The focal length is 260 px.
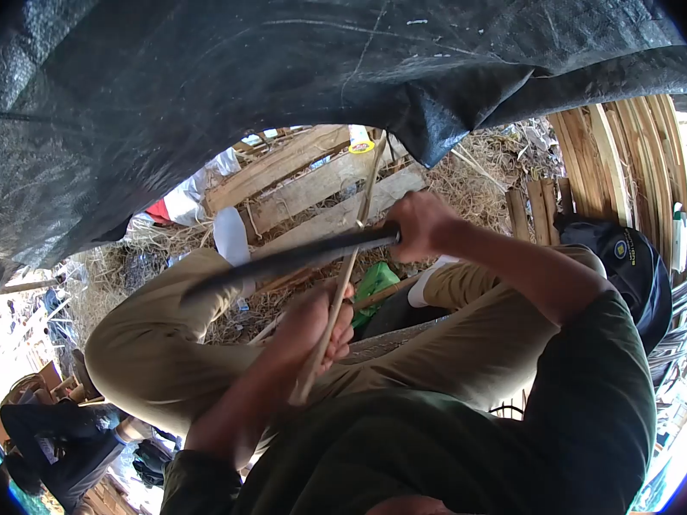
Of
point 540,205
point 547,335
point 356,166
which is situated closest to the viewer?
point 547,335

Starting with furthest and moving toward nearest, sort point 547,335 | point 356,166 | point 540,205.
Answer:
1. point 356,166
2. point 540,205
3. point 547,335

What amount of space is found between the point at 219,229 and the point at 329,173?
36.0cm

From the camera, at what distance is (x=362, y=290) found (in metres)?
0.996

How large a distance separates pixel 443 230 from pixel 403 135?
0.260 metres

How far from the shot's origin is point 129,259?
1158 mm

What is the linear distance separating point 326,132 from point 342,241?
1.738 feet

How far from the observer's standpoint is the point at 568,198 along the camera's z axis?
0.569 metres

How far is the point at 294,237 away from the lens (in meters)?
0.755

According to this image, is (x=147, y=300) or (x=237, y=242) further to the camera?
(x=237, y=242)

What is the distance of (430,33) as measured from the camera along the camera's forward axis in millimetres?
178

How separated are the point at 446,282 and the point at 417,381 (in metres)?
0.284

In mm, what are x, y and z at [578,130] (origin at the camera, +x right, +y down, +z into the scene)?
(623, -335, 422)

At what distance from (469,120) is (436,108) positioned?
0.067 m

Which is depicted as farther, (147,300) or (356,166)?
(356,166)

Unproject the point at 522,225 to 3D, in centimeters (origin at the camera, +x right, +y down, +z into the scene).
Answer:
(45.4, -8.1, 55.3)

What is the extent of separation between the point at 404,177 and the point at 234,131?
1.617ft

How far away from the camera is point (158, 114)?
0.547ft

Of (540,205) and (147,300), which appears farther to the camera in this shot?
(540,205)

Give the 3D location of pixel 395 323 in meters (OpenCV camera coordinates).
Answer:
(0.154, 0.195, 0.758)

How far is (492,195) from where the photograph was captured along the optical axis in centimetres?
103.3

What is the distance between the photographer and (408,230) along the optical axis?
346mm

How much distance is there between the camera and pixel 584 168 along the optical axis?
456 mm
